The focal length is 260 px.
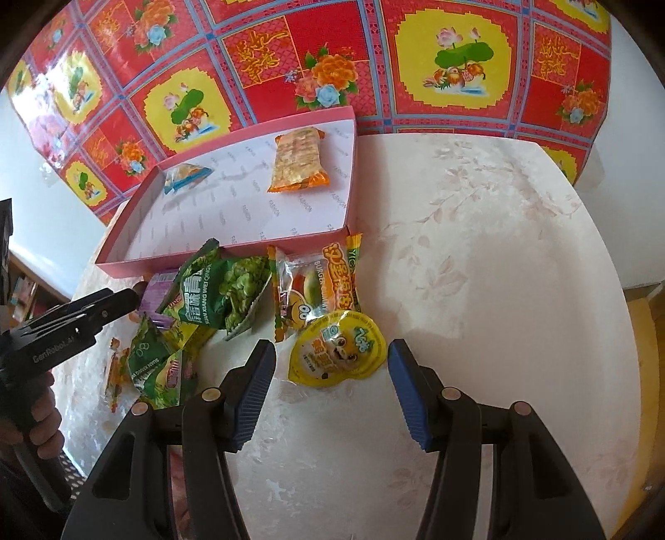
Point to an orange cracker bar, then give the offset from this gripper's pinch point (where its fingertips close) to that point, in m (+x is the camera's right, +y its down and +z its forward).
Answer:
(297,159), offset (-0.031, -0.134, 0.064)

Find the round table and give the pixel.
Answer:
[498,291]

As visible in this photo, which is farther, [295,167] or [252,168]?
[252,168]

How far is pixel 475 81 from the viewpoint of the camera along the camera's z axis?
16.3cm

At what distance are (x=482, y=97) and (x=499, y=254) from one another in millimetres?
180

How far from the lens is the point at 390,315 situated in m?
0.14

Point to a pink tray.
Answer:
[125,261]

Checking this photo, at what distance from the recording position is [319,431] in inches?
4.42

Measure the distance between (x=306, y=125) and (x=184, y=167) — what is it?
153 millimetres

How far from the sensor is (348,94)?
205 millimetres

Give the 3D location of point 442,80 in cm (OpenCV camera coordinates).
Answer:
(10.4, -18.9, 17.3)

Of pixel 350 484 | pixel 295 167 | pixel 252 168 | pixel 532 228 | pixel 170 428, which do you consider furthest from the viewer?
pixel 252 168

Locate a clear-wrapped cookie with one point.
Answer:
[183, 176]

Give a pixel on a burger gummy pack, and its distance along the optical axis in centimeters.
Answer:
(311, 286), 12.8 centimeters

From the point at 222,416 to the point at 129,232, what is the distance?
29.8 cm

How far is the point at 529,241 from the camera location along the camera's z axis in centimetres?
13.1

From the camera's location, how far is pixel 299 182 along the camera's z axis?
7.26 inches

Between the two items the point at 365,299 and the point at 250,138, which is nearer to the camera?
the point at 365,299

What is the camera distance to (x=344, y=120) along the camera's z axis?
0.742 feet

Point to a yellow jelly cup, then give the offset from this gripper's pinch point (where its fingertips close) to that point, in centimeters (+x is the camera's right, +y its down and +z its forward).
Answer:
[336,353], offset (0.1, -0.2, -1.5)

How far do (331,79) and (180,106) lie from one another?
0.17m

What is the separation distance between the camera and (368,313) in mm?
141

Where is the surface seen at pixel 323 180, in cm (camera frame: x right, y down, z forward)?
(-0.7, -7.2, 17.9)
